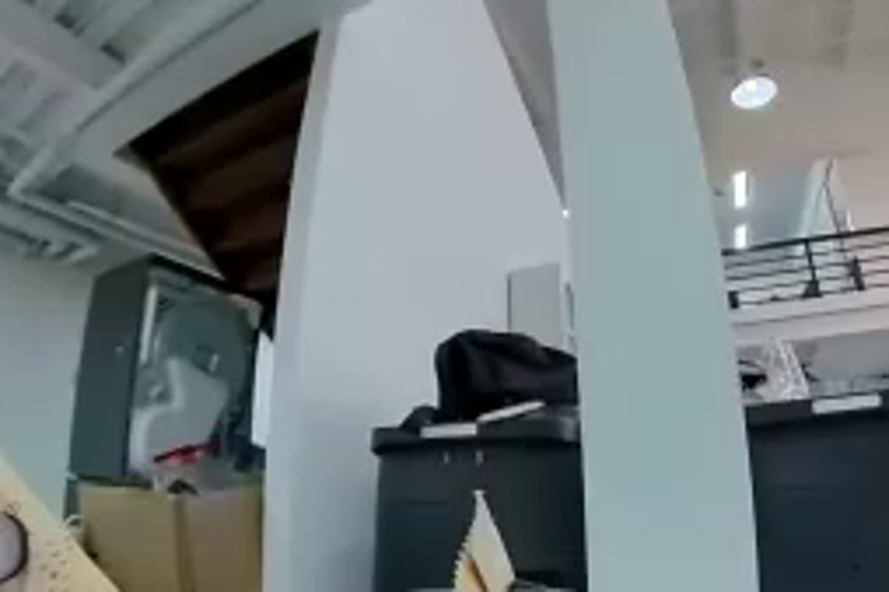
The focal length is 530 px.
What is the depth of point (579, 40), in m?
0.84
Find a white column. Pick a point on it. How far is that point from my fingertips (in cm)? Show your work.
Where the fingertips would meet: at (474, 568), depth: about 10.7 cm
White column: at (663, 422), depth: about 63.4 cm
Ahead = object depth - fingertip depth = 63.4 - 10.7 = 52.7 cm
Right of the fingertips: about 20.0 cm
Down from the fingertips: about 7.4 cm
Total distance = sqrt(ahead^2 + right^2 + down^2) = sqrt(52.7^2 + 20.0^2 + 7.4^2) = 56.9 cm
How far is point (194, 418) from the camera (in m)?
1.77
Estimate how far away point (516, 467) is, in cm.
103.4
